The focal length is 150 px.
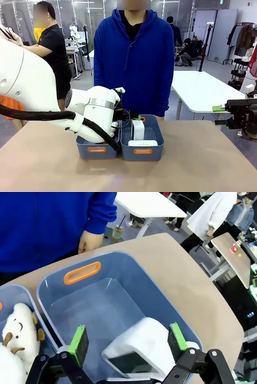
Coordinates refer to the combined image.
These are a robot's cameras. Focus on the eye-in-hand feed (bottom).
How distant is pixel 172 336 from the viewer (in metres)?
0.126

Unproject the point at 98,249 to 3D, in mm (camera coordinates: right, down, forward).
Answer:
(-84, -116, 401)

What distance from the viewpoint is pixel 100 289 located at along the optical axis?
0.327 m

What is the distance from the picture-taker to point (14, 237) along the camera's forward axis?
239mm

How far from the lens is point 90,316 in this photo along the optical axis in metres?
0.288

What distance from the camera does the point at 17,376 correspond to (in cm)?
13.9

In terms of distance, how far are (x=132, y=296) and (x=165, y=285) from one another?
0.460 ft

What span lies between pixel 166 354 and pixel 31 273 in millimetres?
318

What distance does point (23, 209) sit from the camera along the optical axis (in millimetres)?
199

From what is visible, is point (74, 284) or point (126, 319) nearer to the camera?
point (74, 284)

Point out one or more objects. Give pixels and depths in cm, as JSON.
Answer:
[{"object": "clock", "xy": [142, 345], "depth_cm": 15.8}]

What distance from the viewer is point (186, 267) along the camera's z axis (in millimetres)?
529

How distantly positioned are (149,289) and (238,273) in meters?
1.317

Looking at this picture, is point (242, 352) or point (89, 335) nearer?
point (89, 335)

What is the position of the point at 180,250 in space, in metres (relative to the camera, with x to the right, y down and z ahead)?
(0.220, -0.170, 0.578)

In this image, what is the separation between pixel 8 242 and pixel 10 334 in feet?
0.713

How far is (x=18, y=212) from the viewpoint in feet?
0.647

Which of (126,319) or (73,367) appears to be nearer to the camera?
(73,367)
